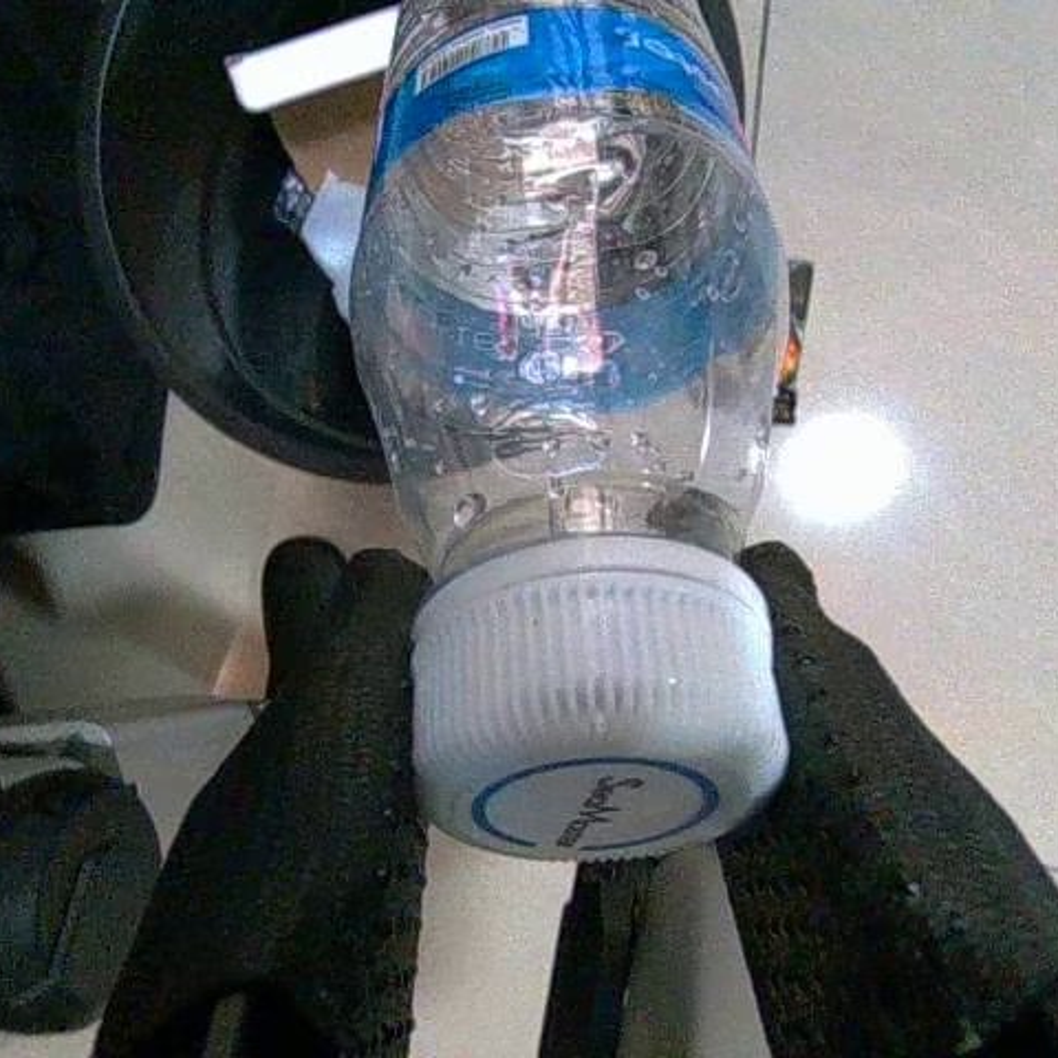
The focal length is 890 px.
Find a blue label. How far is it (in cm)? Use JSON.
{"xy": [547, 54], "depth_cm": 10.7}
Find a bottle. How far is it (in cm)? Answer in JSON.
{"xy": [567, 296], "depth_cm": 9.6}
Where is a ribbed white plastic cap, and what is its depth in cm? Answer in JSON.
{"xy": [598, 715], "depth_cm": 6.3}
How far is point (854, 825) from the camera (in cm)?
6.2
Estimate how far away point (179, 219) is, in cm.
37.2
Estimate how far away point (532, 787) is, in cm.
6.9
